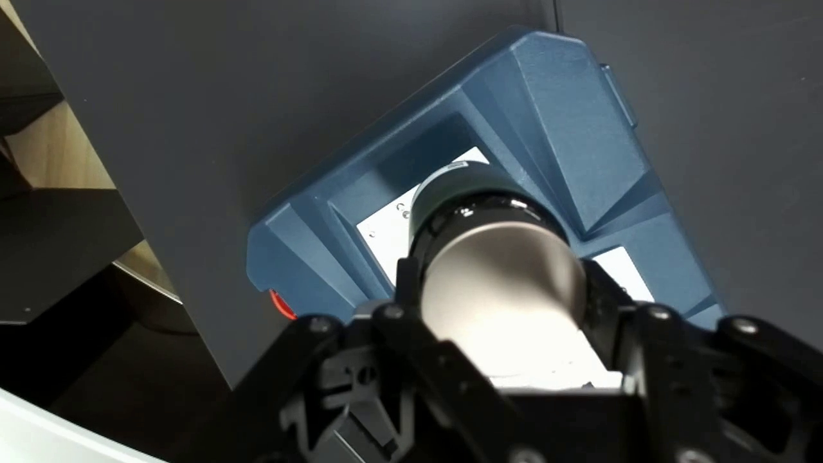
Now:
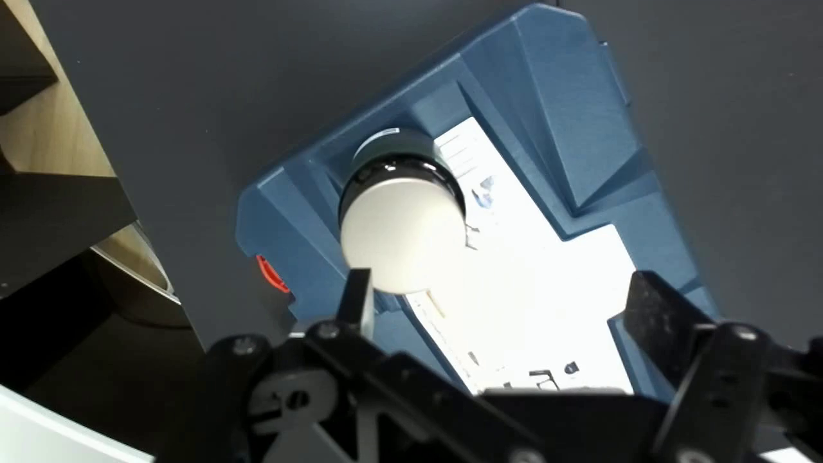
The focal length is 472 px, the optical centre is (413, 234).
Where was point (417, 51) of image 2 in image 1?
[418, 75]
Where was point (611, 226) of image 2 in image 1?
[621, 248]
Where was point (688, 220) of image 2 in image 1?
[701, 229]
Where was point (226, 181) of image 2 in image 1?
[235, 210]
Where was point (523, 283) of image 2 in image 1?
hidden
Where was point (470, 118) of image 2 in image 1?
[474, 148]
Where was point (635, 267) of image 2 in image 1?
[647, 288]
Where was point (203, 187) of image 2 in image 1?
[213, 218]
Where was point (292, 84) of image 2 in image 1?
[294, 114]
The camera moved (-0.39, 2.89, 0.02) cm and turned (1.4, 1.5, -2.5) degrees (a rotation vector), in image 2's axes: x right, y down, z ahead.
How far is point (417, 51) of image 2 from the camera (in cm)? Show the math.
In image 1: (418, 75)
Lens distortion: small
With the camera's turn undone = (418, 75) rotated by (-1.4, -1.5, 2.5) degrees = (412, 88)
Shift in y = 88 - 51 = 37 px
Pixels from centre = 88 - 234 = -146 px
Depth = (focal length * move down - pixels from centre * move ahead) / shift = (472 * 2.89 - (-146) * 0.02) / 37 = (1364.08 - (-2.92)) / 37 = 1367 / 37 = 36.9 cm
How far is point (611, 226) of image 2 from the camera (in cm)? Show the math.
In image 1: (621, 248)
Lens distortion: small
With the camera's turn undone = (621, 248) rotated by (-1.4, -1.5, 2.5) degrees = (606, 268)
Shift in y = 268 - 226 = 42 px
Pixels from centre = 268 - 234 = 34 px
Depth = (focal length * move down - pixels from centre * move ahead) / shift = (472 * 2.89 - 34 * 0.02) / 42 = (1364.08 - 0.68) / 42 = 1363.4 / 42 = 32.5 cm
